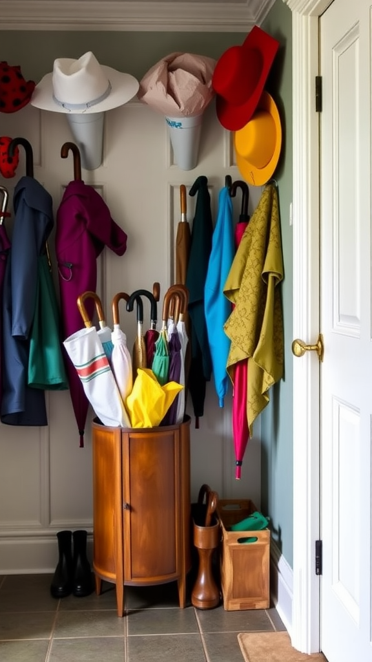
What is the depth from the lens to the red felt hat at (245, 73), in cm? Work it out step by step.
Edges: (258, 27), (223, 127)
Real span across the line of sight ≈ 39.3 cm
Span in pixels = √((258 − 223)² + (127 − 27)²) = 106 px
Focal length ≈ 670 px
Depth = focal length × real span ÷ span in pixels = 670 × 39.3 ÷ 106 = 248.4 cm
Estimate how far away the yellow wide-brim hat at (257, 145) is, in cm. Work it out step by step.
Edges: (264, 92), (263, 186)
Real span across the line of sight ≈ 34.9 cm
Span in pixels = √((264 − 263)² + (186 − 92)²) = 94 px
Depth = focal length × real span ÷ span in pixels = 670 × 34.9 ÷ 94 = 248.8 cm
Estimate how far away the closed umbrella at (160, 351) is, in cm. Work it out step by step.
Edges: (162, 326), (161, 385)
Real span across the line of sight ≈ 22.1 cm
Span in pixels = √((162 − 161)² + (385 − 326)²) = 59 px
Depth = focal length × real span ÷ span in pixels = 670 × 22.1 ÷ 59 = 251.0 cm
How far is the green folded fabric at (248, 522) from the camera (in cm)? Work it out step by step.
Edges: (231, 526), (268, 524)
Real span across the line of sight ≈ 14.7 cm
Span in pixels = √((268 − 231)² + (526 − 524)²) = 37 px
Depth = focal length × real span ÷ span in pixels = 670 × 14.7 ÷ 37 = 266.2 cm
